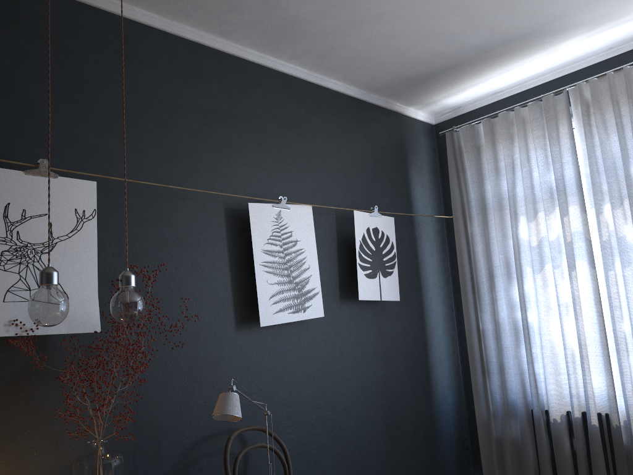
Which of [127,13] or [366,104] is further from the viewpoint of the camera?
[366,104]

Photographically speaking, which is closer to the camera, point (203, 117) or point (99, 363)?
point (99, 363)

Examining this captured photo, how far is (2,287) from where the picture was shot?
2052 millimetres

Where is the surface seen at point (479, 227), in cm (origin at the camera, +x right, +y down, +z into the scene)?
(117, -14, 392)

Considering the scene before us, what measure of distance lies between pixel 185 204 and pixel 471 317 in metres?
2.26

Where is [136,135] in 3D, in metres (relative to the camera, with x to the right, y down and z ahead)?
(-0.86, -0.53, 2.64)

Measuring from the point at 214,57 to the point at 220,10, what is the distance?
304 millimetres

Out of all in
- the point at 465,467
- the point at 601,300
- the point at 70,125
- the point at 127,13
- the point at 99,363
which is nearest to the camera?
the point at 99,363

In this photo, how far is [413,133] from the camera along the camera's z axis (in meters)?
4.26

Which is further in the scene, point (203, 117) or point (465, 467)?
point (465, 467)

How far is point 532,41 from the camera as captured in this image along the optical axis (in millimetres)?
3344

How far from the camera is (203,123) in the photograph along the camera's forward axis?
2.92 meters

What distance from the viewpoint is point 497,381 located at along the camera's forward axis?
377 cm

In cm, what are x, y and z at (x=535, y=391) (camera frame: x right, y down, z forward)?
(142, 94, 357)

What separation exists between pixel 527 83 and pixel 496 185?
0.77m

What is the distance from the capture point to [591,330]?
11.1 feet

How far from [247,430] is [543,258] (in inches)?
87.2

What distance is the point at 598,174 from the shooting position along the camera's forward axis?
11.0 feet

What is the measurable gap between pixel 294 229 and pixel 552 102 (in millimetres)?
1918

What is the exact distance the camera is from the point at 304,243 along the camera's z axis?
10.3 feet

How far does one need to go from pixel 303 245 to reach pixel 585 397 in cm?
195

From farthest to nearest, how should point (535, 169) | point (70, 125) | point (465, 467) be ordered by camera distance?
point (465, 467), point (535, 169), point (70, 125)

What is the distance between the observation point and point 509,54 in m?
3.48
